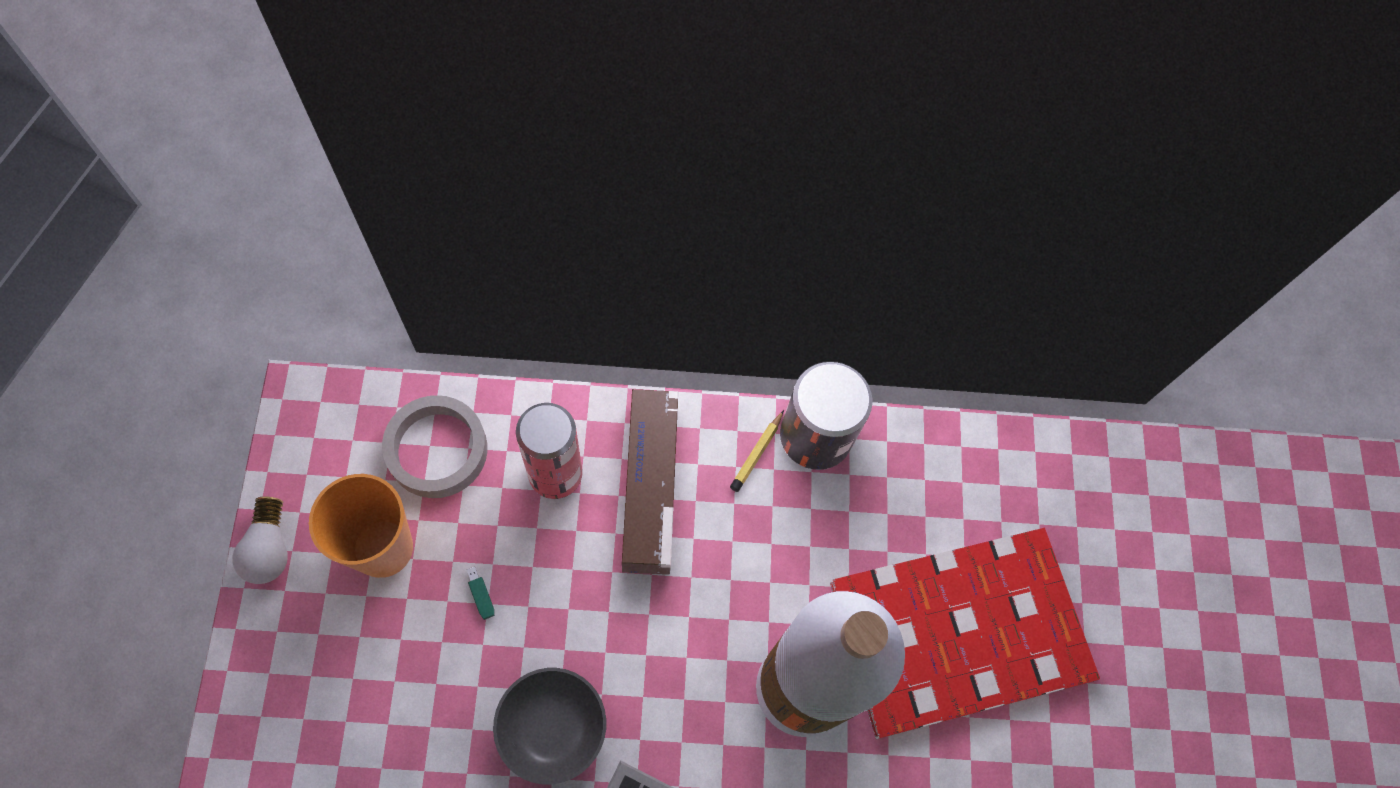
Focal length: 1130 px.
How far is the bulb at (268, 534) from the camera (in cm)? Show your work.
Real size ≈ 8.0 cm
Edge pixels: (249, 582), (282, 503)
Size in pixels = sqrt((282 - 249)^2 + (582 - 503)^2) = 86 px
Distance from the camera = focal length * real size / size in pixels = 1130 * 8.0 / 86 = 105.1 cm
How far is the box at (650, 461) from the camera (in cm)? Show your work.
Real size ≈ 17.9 cm
Edge pixels: (645, 573), (654, 390)
Size in pixels = sqrt((654 - 645)^2 + (573 - 390)^2) = 183 px
Distance from the camera = focal length * real size / size in pixels = 1130 * 17.9 / 183 = 110.5 cm
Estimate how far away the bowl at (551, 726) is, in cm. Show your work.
Real size ≈ 10.0 cm
Edge pixels: (493, 726), (605, 726)
Size in pixels = 605 - 493 = 112 px
Distance from the camera = focal length * real size / size in pixels = 1130 * 10.0 / 112 = 100.9 cm
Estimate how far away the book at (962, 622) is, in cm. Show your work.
Real size ≈ 14.8 cm
Edge pixels: (944, 552), (985, 709)
Size in pixels = sqrt((985 - 944)^2 + (709 - 552)^2) = 162 px
Distance from the camera = focal length * real size / size in pixels = 1130 * 14.8 / 162 = 103.2 cm
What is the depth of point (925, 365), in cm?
179.3
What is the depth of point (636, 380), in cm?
186.2
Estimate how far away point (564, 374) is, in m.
1.859
